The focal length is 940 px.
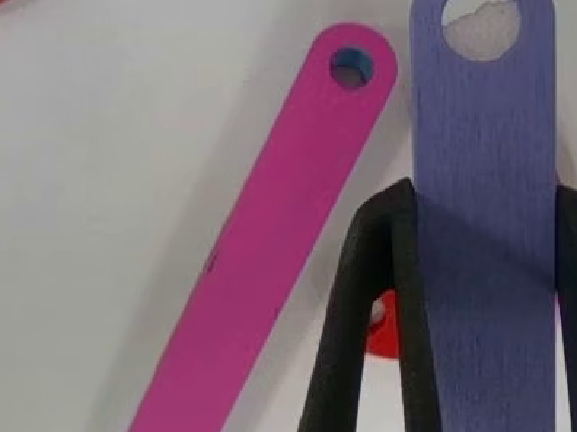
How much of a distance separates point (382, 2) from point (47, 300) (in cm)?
10.6

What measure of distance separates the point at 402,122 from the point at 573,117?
4.0 cm

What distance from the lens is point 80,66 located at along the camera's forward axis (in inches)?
8.72

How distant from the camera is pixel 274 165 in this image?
210 millimetres

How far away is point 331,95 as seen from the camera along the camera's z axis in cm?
20.6

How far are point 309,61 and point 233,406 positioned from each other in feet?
0.287

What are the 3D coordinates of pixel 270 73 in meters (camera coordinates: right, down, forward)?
(-0.003, -0.032, 0.217)

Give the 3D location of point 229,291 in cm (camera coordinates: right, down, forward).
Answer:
(-1.2, 1.7, 21.7)

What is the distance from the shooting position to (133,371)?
9.27 inches

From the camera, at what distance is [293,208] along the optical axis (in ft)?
0.695

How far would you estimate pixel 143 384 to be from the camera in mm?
236

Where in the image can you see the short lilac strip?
(483, 217)

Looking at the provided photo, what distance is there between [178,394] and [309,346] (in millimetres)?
33

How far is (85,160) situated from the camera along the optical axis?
22.6cm

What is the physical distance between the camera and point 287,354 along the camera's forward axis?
231 mm
